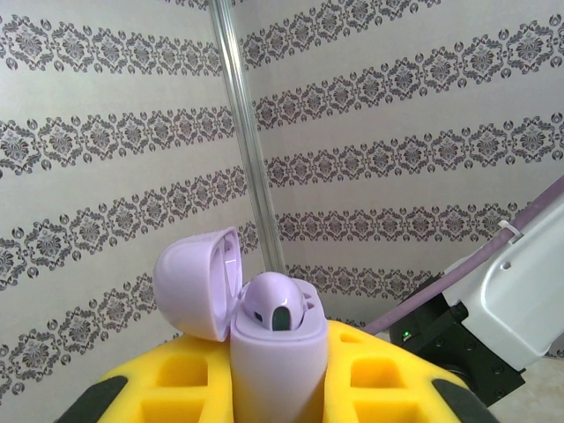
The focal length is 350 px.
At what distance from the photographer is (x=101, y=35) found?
549 mm

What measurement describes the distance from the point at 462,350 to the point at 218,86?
0.701 m

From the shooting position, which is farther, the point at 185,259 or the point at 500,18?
the point at 500,18

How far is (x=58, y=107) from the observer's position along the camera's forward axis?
493 millimetres

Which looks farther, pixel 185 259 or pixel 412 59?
pixel 412 59

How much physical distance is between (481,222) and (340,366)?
25.13 inches

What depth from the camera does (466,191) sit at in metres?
0.600

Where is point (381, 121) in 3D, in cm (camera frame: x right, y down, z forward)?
(19.6, -17.4, 64.4)

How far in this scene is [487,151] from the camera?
565 mm

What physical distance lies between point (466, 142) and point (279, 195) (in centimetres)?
40.2

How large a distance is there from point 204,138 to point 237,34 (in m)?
0.248

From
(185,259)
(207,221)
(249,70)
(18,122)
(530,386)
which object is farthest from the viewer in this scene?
(249,70)

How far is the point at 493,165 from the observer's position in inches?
22.30

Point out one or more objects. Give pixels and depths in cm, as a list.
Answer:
- open purple case (278, 348): 6.1 cm

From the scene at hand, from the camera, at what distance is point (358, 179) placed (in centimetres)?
70.3

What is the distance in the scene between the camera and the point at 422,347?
0.703ft

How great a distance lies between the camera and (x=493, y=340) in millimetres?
204

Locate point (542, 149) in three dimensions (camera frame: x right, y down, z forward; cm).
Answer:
(40.8, -10.0, 52.5)
